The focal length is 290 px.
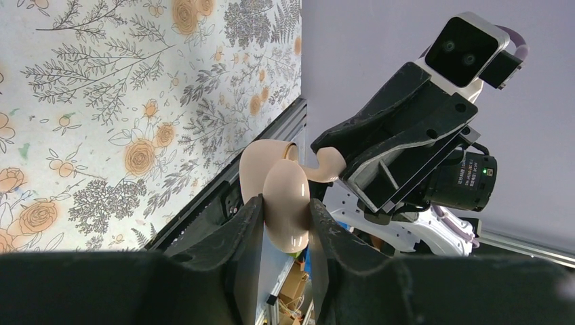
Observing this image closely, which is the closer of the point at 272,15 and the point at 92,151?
the point at 92,151

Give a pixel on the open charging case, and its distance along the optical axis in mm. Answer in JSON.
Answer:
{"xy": [286, 193], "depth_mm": 131}

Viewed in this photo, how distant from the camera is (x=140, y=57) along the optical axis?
0.29m

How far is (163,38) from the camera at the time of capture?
12.36 inches

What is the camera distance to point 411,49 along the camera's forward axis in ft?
2.07

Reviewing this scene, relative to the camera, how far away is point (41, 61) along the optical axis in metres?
0.22

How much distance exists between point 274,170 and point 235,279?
7.2cm

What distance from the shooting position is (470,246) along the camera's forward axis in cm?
45.7

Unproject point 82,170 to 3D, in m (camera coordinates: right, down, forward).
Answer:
(-0.188, 0.004, 0.263)

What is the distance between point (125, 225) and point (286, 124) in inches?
17.46

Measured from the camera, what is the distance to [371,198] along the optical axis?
205mm

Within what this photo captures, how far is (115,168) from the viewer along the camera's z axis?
295 millimetres

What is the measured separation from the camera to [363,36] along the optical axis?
64.8 cm

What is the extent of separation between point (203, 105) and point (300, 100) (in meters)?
0.41

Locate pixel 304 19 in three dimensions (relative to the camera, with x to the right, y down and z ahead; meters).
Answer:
(0.036, -0.336, 0.664)

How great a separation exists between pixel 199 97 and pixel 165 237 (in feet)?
0.64

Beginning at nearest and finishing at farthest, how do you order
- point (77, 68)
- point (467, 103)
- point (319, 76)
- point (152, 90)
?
point (467, 103), point (77, 68), point (152, 90), point (319, 76)

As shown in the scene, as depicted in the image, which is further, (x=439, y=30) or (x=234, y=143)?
(x=439, y=30)
